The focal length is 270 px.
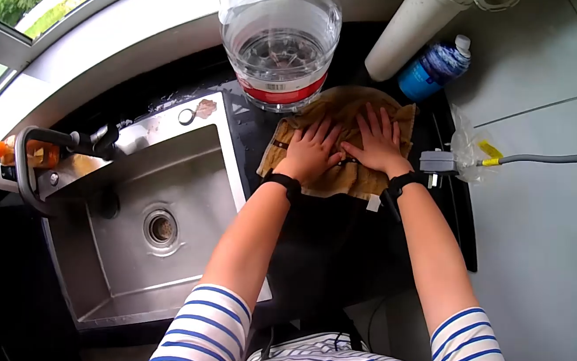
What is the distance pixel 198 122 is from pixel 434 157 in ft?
1.464

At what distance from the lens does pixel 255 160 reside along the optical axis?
541 mm

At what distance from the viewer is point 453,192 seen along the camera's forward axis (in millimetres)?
533

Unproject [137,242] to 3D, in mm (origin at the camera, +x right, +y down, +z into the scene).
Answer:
(-451, 167, 701)

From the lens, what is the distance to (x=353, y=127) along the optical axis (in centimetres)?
53.2

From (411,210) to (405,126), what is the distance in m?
0.244

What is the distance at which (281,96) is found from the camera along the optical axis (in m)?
0.428

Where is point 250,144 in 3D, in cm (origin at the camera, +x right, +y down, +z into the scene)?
(-7.7, -7.4, 54.3)

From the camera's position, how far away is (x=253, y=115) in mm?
546

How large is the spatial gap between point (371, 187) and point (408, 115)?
0.178 metres

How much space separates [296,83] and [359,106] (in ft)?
0.642

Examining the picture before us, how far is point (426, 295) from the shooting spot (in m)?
0.288

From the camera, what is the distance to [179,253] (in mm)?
711

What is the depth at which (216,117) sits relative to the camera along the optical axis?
1.774 ft

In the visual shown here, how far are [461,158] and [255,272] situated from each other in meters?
0.293

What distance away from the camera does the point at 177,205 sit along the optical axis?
732 mm

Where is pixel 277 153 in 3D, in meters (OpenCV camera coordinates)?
(-0.021, -0.053, 0.537)
